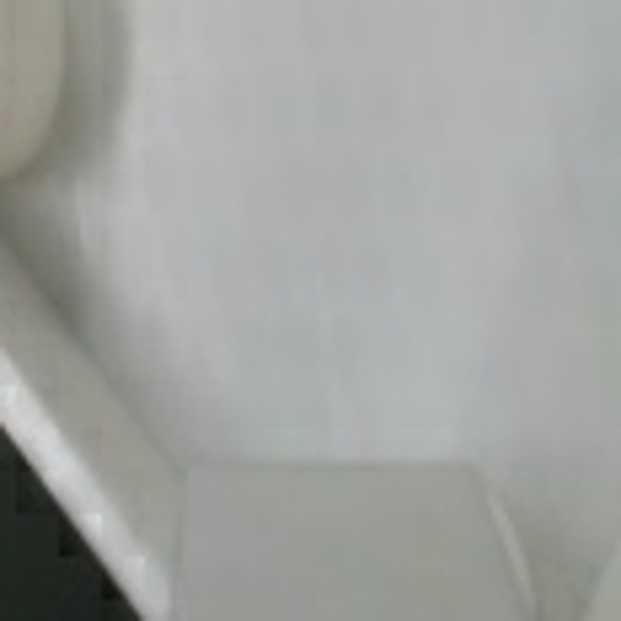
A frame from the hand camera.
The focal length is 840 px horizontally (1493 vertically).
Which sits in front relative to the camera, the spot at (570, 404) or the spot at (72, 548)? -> The spot at (570, 404)
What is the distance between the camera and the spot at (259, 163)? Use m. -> 0.164 metres
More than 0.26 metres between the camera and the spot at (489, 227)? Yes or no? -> No
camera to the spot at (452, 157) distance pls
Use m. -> 0.155 metres
